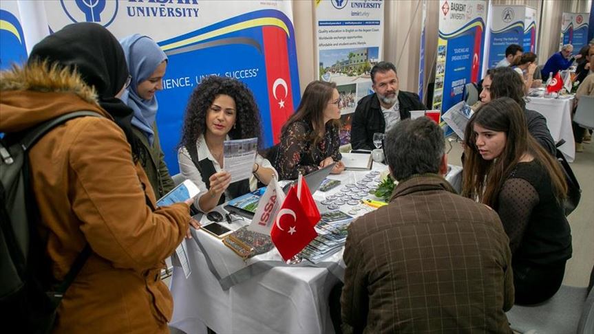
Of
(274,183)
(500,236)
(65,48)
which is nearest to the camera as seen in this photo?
(65,48)

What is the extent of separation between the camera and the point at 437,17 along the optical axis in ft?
20.0

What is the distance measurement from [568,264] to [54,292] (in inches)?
127

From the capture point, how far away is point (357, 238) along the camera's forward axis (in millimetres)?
1126

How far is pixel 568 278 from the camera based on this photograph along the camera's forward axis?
105 inches

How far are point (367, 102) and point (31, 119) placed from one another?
294cm

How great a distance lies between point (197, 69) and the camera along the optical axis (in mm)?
2979

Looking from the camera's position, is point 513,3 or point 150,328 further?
point 513,3

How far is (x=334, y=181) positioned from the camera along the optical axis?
2266mm

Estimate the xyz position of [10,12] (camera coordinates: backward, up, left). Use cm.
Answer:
(-195, 78, 145)

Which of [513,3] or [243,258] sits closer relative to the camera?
[243,258]

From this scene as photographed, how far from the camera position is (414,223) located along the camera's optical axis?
1072mm

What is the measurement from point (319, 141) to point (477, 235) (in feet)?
5.41

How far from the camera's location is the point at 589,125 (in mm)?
4941

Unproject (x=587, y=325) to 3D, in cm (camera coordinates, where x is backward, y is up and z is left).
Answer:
(-130, -54, -98)

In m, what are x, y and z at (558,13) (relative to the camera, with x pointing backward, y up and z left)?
(-12.37, 4.92, -8.37)

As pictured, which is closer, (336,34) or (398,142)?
(398,142)

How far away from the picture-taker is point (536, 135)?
95.7 inches

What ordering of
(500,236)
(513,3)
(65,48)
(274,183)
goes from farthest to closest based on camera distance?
(513,3) > (274,183) > (500,236) > (65,48)

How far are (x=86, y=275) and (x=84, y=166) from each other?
311 mm

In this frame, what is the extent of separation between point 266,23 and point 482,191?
2389 millimetres

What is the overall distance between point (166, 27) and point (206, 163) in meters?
1.25

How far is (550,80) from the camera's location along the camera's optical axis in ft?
18.1
